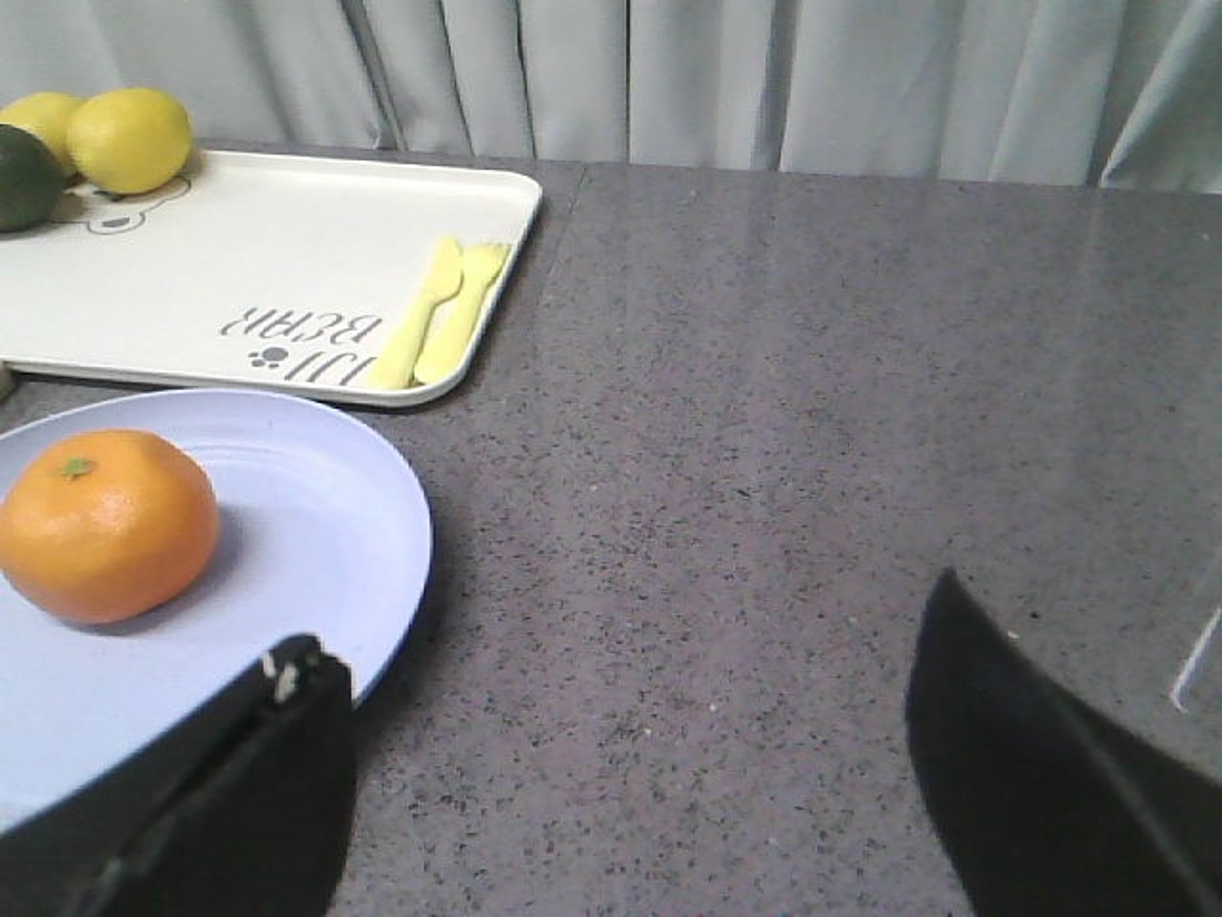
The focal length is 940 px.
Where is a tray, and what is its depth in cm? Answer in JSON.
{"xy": [264, 272], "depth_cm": 56.7}
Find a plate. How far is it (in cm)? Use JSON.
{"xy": [325, 549], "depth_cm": 38.9}
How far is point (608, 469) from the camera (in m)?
0.43
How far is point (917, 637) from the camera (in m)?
0.36
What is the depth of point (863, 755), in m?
0.32
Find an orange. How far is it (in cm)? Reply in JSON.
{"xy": [111, 516], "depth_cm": 33.1}
